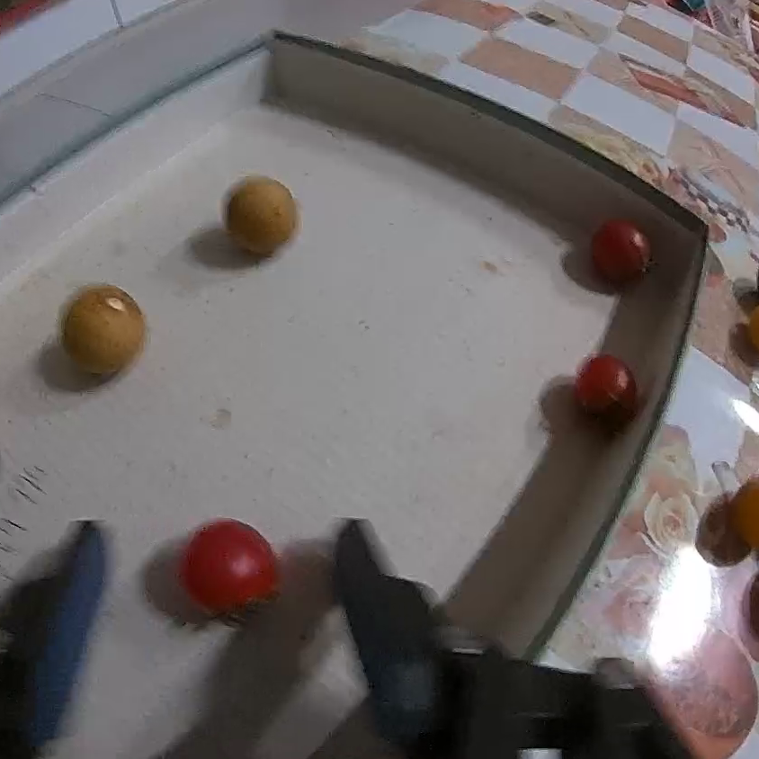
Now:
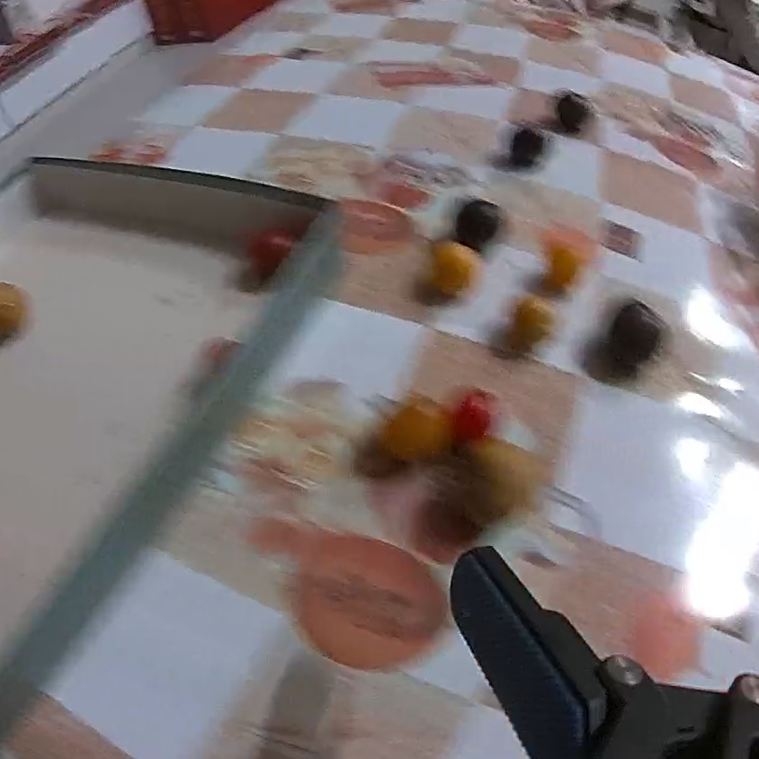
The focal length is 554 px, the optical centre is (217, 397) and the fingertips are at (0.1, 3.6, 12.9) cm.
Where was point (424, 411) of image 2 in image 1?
out of view
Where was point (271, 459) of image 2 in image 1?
[635, 517]
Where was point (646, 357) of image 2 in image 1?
out of view
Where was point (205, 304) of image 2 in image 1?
[538, 286]
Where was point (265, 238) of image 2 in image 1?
[617, 230]
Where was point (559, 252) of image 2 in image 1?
out of view
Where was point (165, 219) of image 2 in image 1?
[454, 156]
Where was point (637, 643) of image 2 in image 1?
out of view
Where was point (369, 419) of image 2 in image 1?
[711, 485]
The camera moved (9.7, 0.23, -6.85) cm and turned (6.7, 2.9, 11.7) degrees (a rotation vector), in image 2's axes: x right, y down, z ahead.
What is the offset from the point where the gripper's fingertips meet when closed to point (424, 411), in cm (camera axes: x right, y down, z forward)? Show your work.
Same point in image 1: out of view, so can't triangulate
Depth ≈ 16.5 cm
Right of the camera ≈ 6.5 cm
Down from the camera ≈ 0.4 cm
From the fingertips = (right, down, depth) − fingertips = (6.5, 0.4, 16.5) − (0.1, 3.6, 12.9) = (6.4, -3.2, 3.6) cm
Between the fingers? no
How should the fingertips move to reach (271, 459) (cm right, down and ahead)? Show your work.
Same point in image 1: (635, 517)
Lens distortion: too large to triangulate
Depth ≈ 19.2 cm
Right of the camera = (x − centre x) × depth / focal length = (271 − 217) × 19.2 / 554 = 1.9 cm
Down from the camera = (y − centre y) × depth / focal length = (459 − 397) × 19.2 / 554 = 2.1 cm
From the fingertips = (right, down, depth) − fingertips = (1.9, 2.1, 19.2) − (0.1, 3.6, 12.9) = (1.8, -1.5, 6.3) cm
Between the fingers? no
